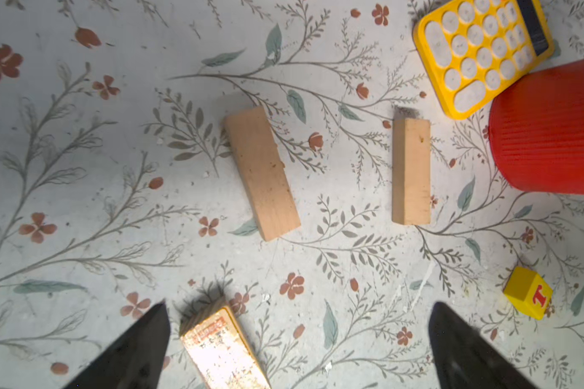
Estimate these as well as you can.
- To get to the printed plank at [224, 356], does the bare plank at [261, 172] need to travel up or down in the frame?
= down
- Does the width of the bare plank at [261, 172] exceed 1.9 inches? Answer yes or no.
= No
